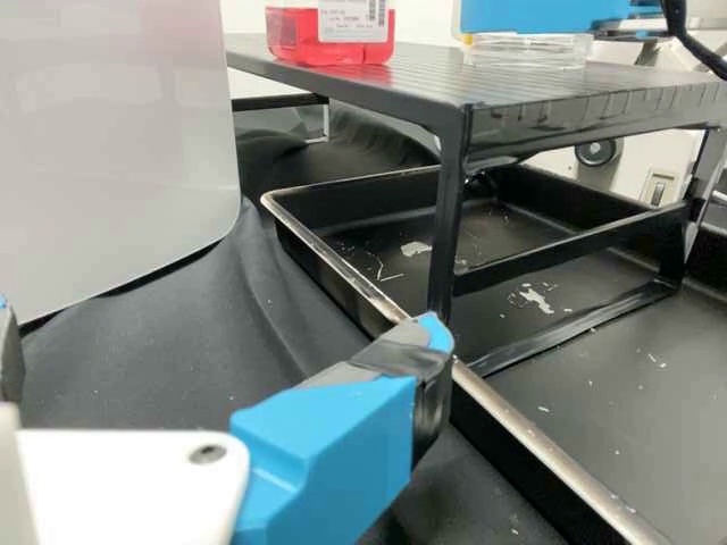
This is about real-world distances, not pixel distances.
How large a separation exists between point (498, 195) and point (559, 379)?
30.5 cm

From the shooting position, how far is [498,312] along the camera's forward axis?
361 mm

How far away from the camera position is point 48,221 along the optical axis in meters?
0.32

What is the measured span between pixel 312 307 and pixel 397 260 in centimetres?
10.0

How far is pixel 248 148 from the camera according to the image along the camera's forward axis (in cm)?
66.0

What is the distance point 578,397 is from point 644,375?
0.165 ft

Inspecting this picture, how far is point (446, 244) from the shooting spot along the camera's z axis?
0.789ft

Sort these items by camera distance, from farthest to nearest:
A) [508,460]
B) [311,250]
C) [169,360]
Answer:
[311,250], [169,360], [508,460]

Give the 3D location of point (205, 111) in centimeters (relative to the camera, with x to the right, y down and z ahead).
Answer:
(-11.8, -12.3, 38.8)

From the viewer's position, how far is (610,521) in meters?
0.17

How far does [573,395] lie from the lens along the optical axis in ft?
0.93

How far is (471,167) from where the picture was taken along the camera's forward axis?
8.71 inches

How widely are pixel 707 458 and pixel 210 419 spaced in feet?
0.80

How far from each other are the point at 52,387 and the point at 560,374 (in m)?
0.29

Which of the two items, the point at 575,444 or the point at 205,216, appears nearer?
the point at 575,444

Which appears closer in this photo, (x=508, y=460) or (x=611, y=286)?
(x=508, y=460)

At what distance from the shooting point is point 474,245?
18.15 inches

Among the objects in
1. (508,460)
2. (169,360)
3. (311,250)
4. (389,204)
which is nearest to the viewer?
(508,460)

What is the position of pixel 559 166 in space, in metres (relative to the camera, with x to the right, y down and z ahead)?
(0.218, -0.119, 0.563)

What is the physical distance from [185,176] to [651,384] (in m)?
0.34

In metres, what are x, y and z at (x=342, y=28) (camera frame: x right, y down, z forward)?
(-0.012, -0.158, 0.330)

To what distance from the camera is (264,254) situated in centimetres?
38.2

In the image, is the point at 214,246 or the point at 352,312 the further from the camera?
the point at 214,246
